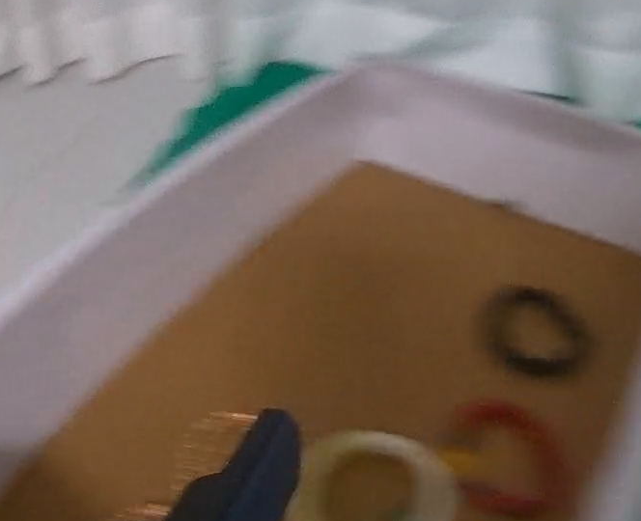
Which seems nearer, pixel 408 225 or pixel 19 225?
pixel 408 225

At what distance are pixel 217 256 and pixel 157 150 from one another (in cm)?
24.9

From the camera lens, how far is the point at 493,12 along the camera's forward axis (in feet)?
1.895

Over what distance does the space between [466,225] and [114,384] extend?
10.85 inches

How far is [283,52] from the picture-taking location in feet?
2.218

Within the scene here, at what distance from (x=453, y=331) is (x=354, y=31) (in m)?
0.405

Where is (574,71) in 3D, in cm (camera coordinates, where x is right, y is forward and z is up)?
(25.3, 55.0, 19.7)

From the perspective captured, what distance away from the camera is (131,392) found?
0.336 metres

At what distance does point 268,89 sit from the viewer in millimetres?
642

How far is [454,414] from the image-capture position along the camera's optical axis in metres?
0.313

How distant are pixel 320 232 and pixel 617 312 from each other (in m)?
0.219

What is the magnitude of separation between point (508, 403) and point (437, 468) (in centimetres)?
6.7

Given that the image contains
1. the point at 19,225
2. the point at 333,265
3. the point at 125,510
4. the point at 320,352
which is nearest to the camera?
the point at 125,510

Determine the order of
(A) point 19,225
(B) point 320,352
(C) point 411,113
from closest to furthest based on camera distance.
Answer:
(B) point 320,352 → (C) point 411,113 → (A) point 19,225

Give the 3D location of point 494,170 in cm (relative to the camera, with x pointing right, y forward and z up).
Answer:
(13.4, 44.6, 7.1)

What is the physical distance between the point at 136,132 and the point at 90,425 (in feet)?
1.306

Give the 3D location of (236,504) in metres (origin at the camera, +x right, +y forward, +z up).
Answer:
(-0.014, 0.086, -0.036)

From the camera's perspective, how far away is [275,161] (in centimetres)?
42.3

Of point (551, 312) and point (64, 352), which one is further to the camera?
point (551, 312)

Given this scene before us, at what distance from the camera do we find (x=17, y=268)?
1.593 ft

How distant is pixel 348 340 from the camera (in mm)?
359

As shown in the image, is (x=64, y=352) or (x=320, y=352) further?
(x=320, y=352)

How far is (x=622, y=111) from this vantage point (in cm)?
55.5
